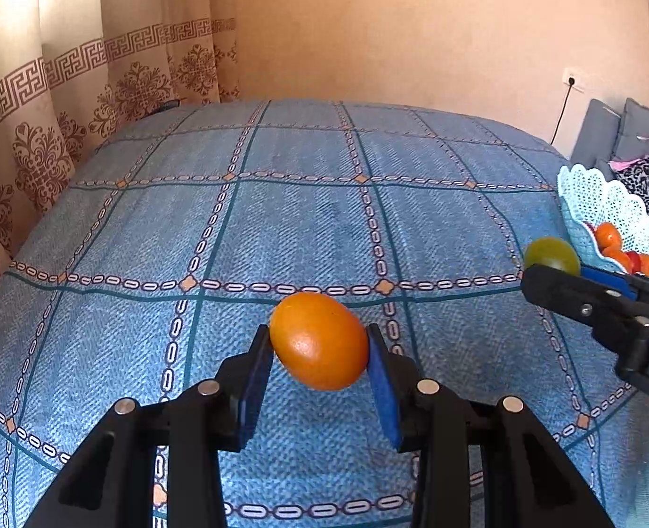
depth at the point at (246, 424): 72 millimetres.
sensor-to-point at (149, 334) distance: 147 millimetres.
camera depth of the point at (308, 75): 946 millimetres.
